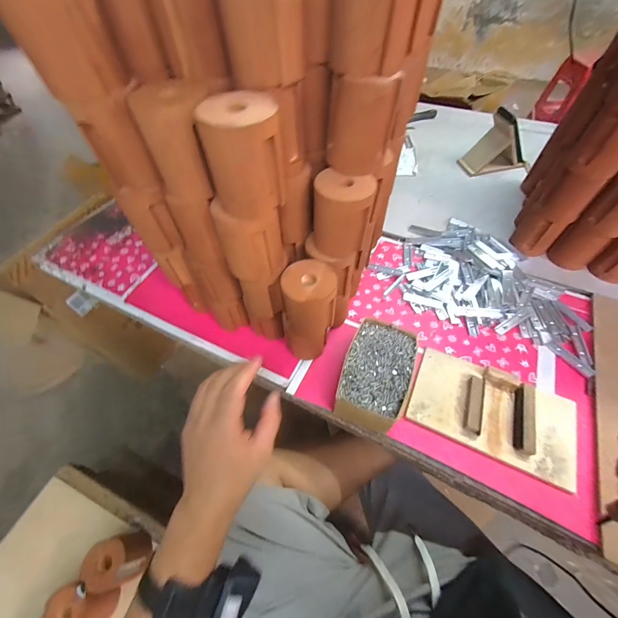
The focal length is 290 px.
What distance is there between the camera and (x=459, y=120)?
0.98m

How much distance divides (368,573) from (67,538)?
62.6 cm

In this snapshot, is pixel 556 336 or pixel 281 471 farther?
pixel 556 336

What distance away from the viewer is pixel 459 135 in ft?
3.04

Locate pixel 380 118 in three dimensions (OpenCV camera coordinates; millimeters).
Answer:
(81, -216, 328)

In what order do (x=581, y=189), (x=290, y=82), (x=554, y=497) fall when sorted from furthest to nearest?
(x=581, y=189), (x=554, y=497), (x=290, y=82)

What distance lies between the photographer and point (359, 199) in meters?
0.36

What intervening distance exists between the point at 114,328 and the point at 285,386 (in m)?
0.80

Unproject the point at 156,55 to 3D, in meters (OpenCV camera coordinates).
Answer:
(-0.167, -0.277, 0.317)

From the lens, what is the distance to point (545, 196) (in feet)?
1.90

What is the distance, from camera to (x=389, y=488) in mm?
550

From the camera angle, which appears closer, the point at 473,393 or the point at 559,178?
the point at 473,393

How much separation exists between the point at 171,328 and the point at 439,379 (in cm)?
52.9

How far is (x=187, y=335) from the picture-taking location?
0.58 m

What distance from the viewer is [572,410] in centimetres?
47.4

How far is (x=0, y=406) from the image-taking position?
3.738 ft

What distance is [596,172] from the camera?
49.3cm

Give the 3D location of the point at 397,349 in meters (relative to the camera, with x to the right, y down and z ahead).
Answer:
(0.155, 0.070, 0.507)

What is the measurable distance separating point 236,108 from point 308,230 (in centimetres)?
19.5

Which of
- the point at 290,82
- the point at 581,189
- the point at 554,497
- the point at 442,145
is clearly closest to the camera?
the point at 290,82

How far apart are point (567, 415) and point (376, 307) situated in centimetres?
35.9

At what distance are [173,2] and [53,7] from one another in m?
0.10

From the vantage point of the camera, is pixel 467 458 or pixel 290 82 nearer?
pixel 290 82
